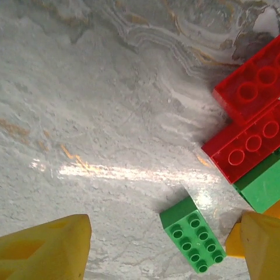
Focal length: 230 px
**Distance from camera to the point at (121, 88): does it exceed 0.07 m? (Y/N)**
Y

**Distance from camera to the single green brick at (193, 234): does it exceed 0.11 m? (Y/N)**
Y

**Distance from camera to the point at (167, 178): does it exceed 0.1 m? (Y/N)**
Y

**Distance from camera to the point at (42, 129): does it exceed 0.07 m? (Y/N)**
Y

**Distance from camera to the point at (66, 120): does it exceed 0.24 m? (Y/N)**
N

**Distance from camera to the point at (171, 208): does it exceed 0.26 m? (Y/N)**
N

